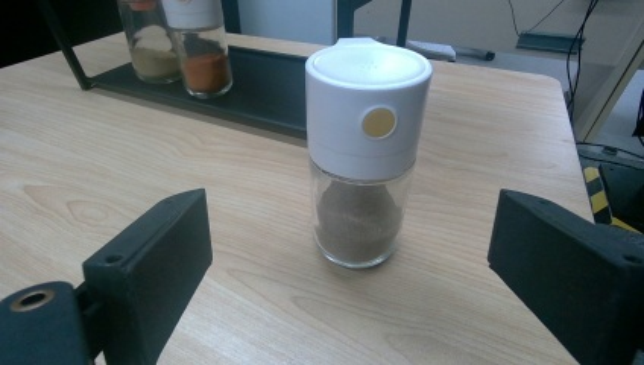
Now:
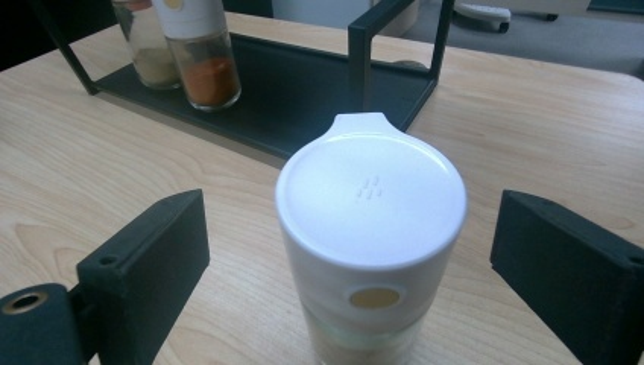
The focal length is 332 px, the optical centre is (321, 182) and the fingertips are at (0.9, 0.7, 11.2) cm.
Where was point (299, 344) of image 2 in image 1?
[305, 253]
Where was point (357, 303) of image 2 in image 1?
[366, 131]
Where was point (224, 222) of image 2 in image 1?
[226, 176]
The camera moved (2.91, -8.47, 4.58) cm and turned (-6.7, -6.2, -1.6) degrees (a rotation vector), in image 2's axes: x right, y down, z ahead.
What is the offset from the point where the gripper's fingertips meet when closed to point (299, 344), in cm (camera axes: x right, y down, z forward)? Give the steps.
Match in image 1: (305, 253)
Lens distortion: small
With the camera's turn undone = (305, 253) rotated by (6.7, 6.2, 1.6) degrees = (340, 213)
Disparity in y = 213 - 344 = -131 px
Pixels from centre = 213 - 182 = 31 px
Depth = (focal length * move down - pixels from centre * move ahead) / disparity = (332 * (-8.47) - 31 * 4.58) / (-131) = (-2812.04 - 141.98) / (-131) = -2954.02 / (-131) = 22.5 cm
Right of the camera = (x - centre x) * depth / focal length = (299 - 321) * 22.5 / 332 = -1.5 cm
Down from the camera = (y - centre y) * depth / focal length = (344 - 182) * 22.5 / 332 = 11.0 cm
Offset = (right, down, depth) - fingertips = (-1.5, 11.0, 22.5) - (0.9, 0.7, 11.2) = (-2.4, 10.3, 11.3) cm
Between the fingers? no
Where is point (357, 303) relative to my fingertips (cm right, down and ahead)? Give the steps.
Match in image 1: (366, 131)
Lens distortion: small
With the camera's turn undone = (366, 131) rotated by (6.7, 6.2, 1.6) degrees = (407, 91)
Disparity in y = 91 - 303 = -212 px
Pixels from centre = 91 - 182 = -91 px
Depth = (focal length * move down - pixels from centre * move ahead) / disparity = (332 * (-8.47) - (-91) * 4.58) / (-212) = (-2812.04 - (-416.78)) / (-212) = -2395.26 / (-212) = 11.3 cm
Right of the camera = (x - centre x) * depth / focal length = (357 - 321) * 11.3 / 332 = 1.2 cm
Down from the camera = (y - centre y) * depth / focal length = (303 - 182) * 11.3 / 332 = 4.1 cm
Offset = (right, down, depth) - fingertips = (1.2, 4.1, 11.3) - (0.9, 0.7, 11.2) = (0.3, 3.4, 0.1) cm
Between the fingers? no
